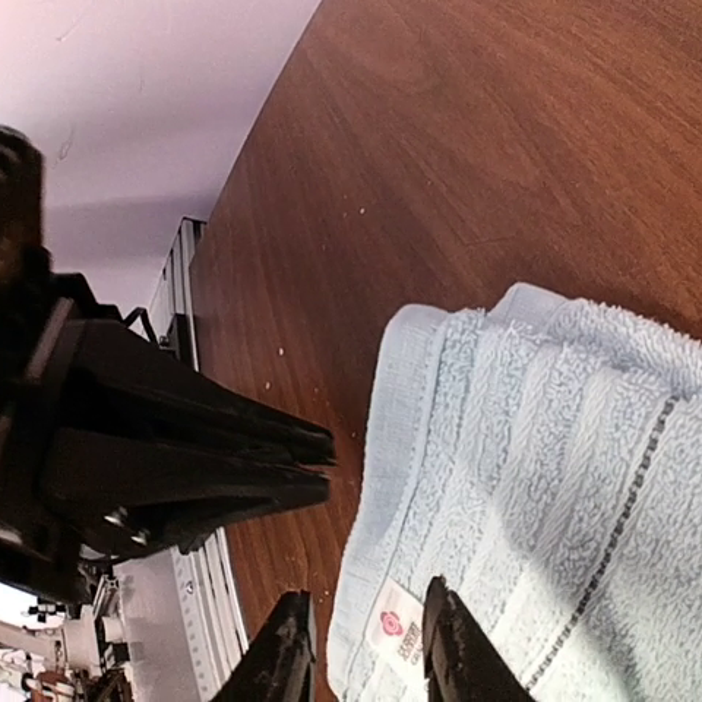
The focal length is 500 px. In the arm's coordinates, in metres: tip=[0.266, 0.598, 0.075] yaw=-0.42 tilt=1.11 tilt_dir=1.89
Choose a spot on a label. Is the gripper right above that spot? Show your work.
Label: pixel (394, 632)
Where the gripper would land: (487, 588)
Offset right in the image ~ -0.038 m
Offset up in the image ~ -0.019 m
Image right, in the arm's axes = (cos(yaw), sin(yaw)) = (cos(-0.42), sin(-0.42)) = (0.913, -0.408)
Image up, in the arm's axes = (-sin(yaw), cos(yaw)) = (0.408, 0.913)
Move = offset right * image right + offset up * image up = -0.038 * (0.913, -0.408) + (-0.019) * (0.408, 0.913) = (-0.042, -0.002) m
New position = tip + move = (0.266, 0.598) + (-0.042, -0.002) = (0.224, 0.596) m
Distance to move = sqrt((-0.042)**2 + (-0.002)**2) = 0.042 m
Lined up (within 0.02 m)? 0.042 >= 0.02, so no
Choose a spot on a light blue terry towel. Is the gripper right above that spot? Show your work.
Light blue terry towel: pixel (609, 481)
Where the gripper would land: (487, 588)
Offset right in the image ~ 0.039 m
Offset up in the image ~ 0.024 m
Image right, in the arm's axes = (cos(yaw), sin(yaw)) = (cos(-0.42), sin(-0.42)) = (0.913, -0.408)
Image up, in the arm's axes = (-sin(yaw), cos(yaw)) = (0.408, 0.913)
Move = offset right * image right + offset up * image up = 0.039 * (0.913, -0.408) + 0.024 * (0.408, 0.913) = (0.045, 0.006) m
New position = tip + move = (0.266, 0.598) + (0.045, 0.006) = (0.311, 0.604) m
Distance to move = sqrt(0.045**2 + 0.006**2) = 0.045 m
Lined up (within 0.02 m)? 0.045 >= 0.02, so no
